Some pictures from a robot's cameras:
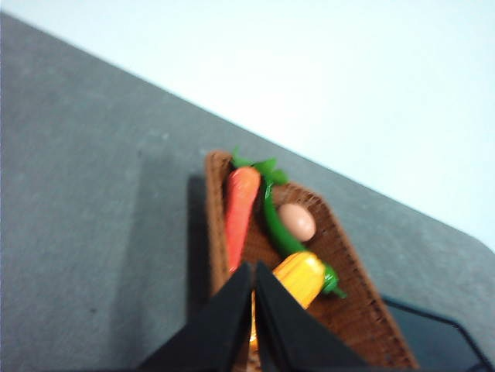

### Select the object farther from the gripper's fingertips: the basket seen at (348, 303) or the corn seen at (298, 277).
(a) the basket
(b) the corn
a

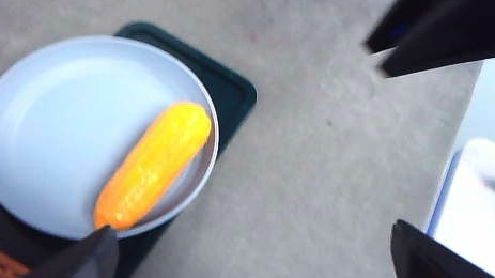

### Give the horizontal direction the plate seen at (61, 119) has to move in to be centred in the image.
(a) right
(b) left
a

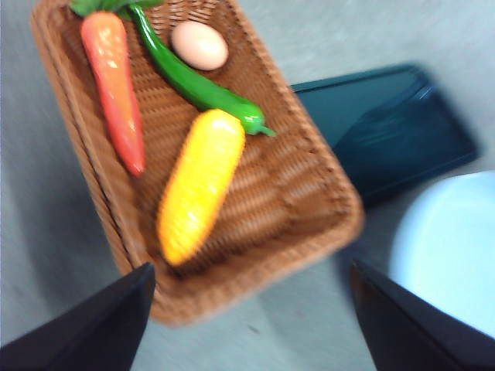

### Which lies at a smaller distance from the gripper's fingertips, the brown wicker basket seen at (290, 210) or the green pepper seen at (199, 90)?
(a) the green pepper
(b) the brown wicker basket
b

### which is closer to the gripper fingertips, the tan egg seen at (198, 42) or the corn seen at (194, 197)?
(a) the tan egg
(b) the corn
b

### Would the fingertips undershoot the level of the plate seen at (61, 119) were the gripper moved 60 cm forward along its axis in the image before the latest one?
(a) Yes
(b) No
b

